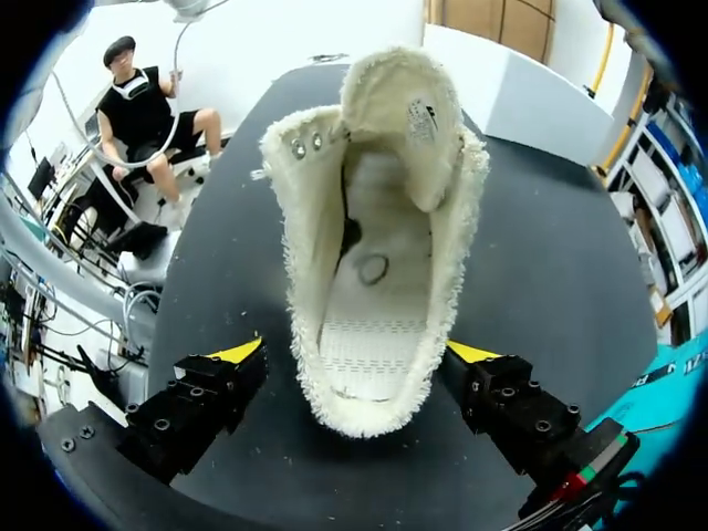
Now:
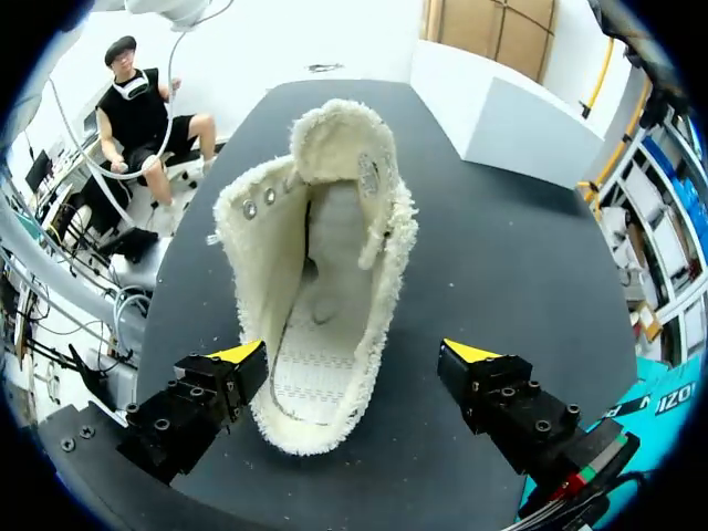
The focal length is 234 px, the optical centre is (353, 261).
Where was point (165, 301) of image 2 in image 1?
[183, 277]
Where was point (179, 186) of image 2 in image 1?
[186, 182]
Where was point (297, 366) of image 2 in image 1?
[346, 335]
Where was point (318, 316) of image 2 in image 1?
[366, 277]
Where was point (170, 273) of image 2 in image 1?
[187, 250]
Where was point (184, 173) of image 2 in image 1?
[190, 169]
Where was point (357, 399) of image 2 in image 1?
[433, 358]
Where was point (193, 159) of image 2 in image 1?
[198, 155]
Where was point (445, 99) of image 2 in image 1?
[460, 78]
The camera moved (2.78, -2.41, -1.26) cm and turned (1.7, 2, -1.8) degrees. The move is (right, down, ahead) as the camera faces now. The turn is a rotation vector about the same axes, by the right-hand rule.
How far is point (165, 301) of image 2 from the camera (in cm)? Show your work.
Match in image 1: (183, 277)
Lens distortion: too large to triangulate
Depth ~ 17.1 cm
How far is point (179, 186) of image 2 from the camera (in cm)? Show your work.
Match in image 1: (186, 182)
Lens distortion: too large to triangulate
Depth ~ 134.9 cm
